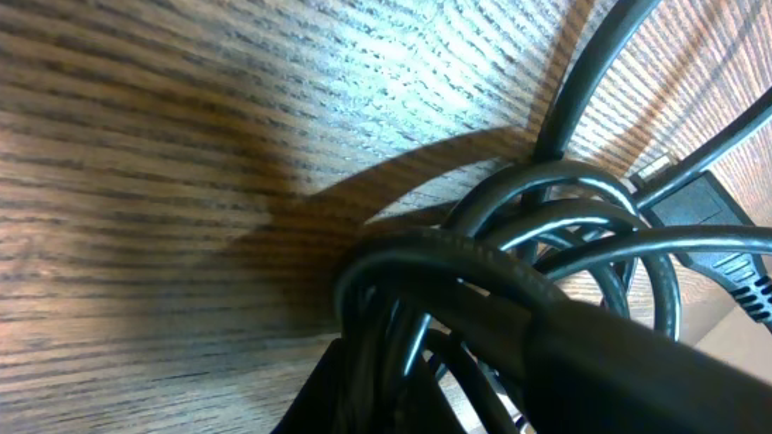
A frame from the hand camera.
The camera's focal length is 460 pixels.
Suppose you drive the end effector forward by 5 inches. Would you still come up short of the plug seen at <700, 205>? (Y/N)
N
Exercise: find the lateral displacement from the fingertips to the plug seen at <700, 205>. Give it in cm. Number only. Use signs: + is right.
+10.6
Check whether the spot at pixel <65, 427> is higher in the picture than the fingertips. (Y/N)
N
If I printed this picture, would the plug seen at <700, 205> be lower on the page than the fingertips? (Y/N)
N
